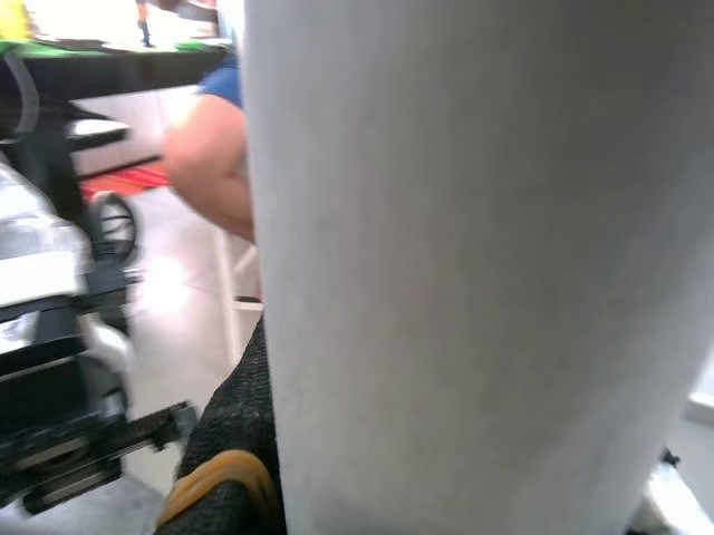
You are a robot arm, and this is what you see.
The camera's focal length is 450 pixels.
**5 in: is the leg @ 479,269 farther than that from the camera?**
No

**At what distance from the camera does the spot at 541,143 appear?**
1.7 in

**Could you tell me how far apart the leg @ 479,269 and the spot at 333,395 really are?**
1.0 in

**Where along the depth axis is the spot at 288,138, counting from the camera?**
2.0 in

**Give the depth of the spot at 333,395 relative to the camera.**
2.3 in

